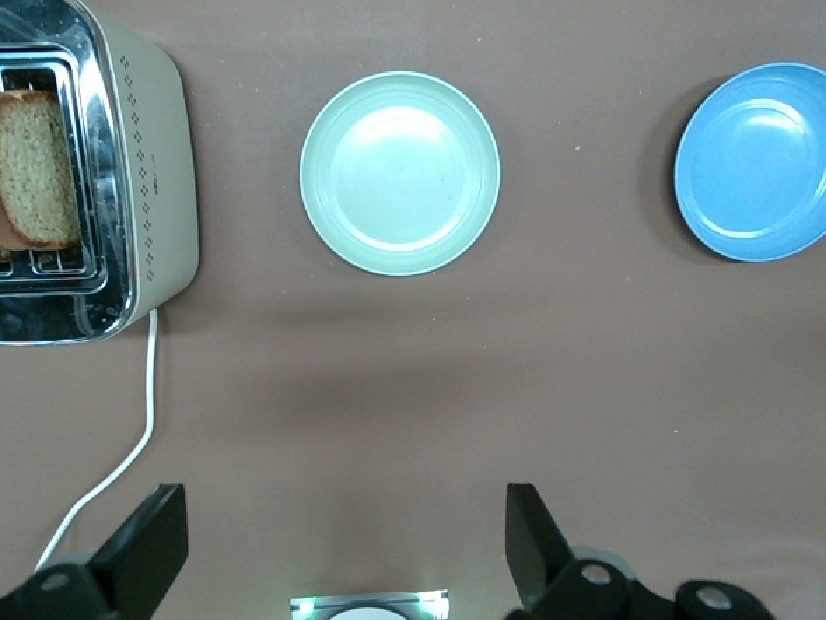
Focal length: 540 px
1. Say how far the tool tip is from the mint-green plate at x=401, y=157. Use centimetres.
Approximately 43.7 cm.
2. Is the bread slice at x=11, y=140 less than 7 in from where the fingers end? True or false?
False.
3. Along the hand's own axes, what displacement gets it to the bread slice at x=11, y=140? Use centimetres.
22.8 cm to the left, 14.2 cm up, 19.4 cm forward.
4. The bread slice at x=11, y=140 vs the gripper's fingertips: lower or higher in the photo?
Higher.
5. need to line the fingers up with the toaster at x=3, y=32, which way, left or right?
Left.
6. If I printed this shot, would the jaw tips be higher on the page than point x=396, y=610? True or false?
True.
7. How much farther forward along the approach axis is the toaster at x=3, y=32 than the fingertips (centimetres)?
Approximately 20.7 cm.
